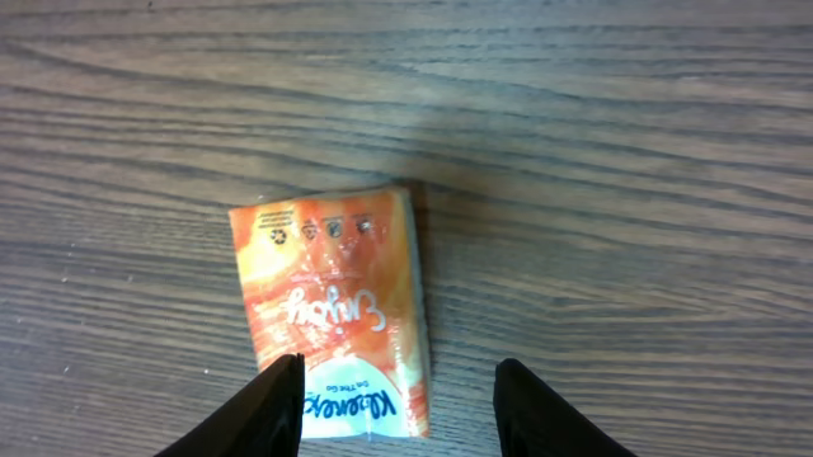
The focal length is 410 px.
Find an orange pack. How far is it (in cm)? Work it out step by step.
Position in the image: (325, 248)
Endpoints: (251, 330), (422, 310)
Span in pixels = √((422 - 251)² + (330 - 310)²) = 172 px
Physical span ≈ 5.1 cm
Distance from the camera = focal length · physical span / span in pixels = 410 · 5.1 / 172 = 12.2 cm
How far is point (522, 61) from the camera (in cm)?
12.9
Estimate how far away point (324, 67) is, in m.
0.135
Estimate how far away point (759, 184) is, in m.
0.127
